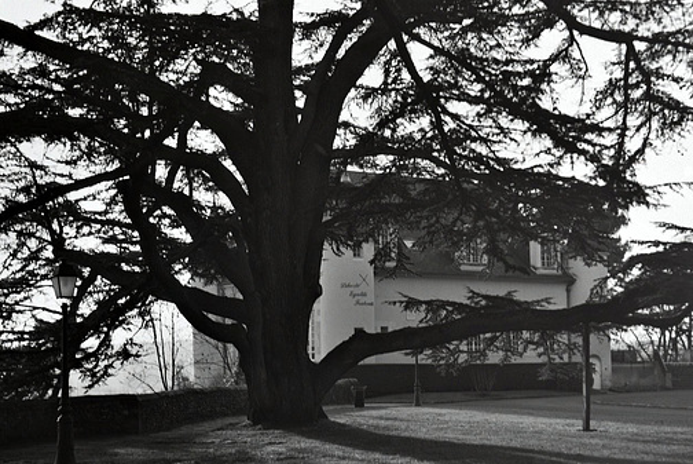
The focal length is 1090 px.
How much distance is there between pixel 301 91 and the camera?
22616 millimetres

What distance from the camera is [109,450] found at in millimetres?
19102

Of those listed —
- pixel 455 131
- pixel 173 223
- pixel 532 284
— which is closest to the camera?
pixel 455 131

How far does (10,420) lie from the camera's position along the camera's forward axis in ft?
69.9

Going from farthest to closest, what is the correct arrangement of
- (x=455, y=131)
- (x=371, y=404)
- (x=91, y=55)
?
(x=371, y=404) → (x=455, y=131) → (x=91, y=55)

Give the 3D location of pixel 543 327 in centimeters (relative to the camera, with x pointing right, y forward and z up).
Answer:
(380, 2090, -183)

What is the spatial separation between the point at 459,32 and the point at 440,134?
6.08 ft

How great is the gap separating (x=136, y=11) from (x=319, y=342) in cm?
3459

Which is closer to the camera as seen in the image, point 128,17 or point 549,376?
point 128,17

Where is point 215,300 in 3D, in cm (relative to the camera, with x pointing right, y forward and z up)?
(-280, 2322, -147)

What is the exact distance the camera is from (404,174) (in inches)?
881

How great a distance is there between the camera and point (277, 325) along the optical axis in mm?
20808

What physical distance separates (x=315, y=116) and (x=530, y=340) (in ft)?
20.6

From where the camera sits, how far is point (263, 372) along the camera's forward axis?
21368 mm

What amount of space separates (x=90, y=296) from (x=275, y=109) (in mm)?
5694

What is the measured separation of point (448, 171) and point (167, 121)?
557 cm

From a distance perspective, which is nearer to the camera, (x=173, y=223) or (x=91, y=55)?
(x=91, y=55)

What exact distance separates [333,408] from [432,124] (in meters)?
17.8

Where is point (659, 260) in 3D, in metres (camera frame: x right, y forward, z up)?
(5.26, 18.22, -0.49)

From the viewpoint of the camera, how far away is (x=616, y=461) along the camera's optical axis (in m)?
15.2

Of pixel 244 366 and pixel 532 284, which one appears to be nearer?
pixel 244 366

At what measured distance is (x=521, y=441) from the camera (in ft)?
62.8

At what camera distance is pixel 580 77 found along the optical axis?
20128 millimetres
